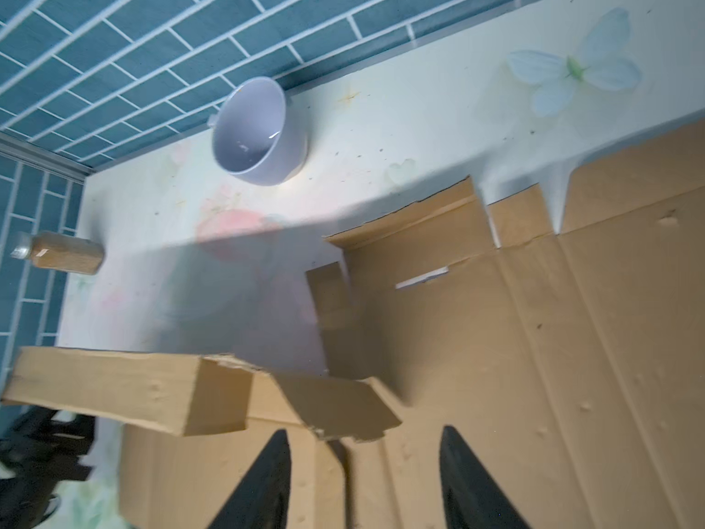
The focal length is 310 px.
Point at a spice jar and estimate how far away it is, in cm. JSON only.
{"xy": [59, 252], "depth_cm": 53.9}
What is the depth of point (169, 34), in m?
0.41
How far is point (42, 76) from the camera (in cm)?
48.0
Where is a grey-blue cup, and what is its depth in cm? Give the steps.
Position in the image: (258, 139)
Opposite edges: (231, 95), (283, 181)
Span in pixels = sqrt((283 - 231)^2 + (181 - 95)^2) = 100 px
Real span: about 12.8 cm
Distance = focal length * real span / span in pixels = 310 * 12.8 / 100 = 39.7 cm
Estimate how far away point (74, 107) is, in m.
0.54
